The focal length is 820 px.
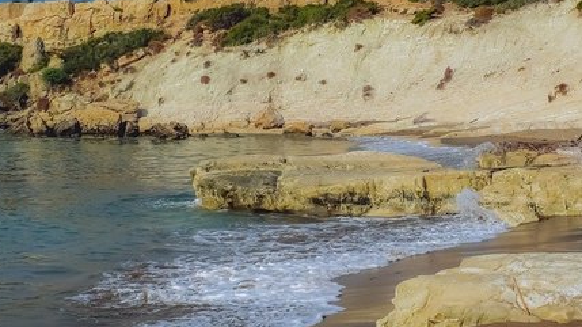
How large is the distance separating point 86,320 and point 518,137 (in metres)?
21.4

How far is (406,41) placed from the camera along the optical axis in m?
41.9

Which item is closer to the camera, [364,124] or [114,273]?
[114,273]

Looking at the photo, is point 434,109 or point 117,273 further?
point 434,109

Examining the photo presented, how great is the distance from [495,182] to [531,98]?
21.3 metres

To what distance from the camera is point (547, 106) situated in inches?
1259

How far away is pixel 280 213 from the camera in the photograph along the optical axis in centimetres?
1490

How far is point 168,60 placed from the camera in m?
49.2

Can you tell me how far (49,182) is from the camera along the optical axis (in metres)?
21.3

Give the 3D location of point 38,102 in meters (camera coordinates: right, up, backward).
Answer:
(-15.18, 3.68, -51.29)

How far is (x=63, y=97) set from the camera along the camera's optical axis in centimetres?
4986

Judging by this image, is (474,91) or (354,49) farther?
(354,49)

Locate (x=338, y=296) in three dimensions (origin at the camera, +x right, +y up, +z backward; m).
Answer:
(0.50, -1.40, -8.58)

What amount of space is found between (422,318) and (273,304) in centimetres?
237

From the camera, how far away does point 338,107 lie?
4064 cm

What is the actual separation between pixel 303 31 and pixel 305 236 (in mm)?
34570

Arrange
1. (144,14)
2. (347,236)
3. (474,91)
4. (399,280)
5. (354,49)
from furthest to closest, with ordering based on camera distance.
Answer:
(144,14) → (354,49) → (474,91) → (347,236) → (399,280)

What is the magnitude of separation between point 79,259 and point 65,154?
20097mm

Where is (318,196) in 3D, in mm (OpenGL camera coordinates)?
(485, -575, -14451)

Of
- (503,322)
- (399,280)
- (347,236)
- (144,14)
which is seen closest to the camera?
(503,322)

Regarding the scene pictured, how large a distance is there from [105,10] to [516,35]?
32270mm

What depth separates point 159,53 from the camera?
51.2 m

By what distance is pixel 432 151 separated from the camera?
24337 mm
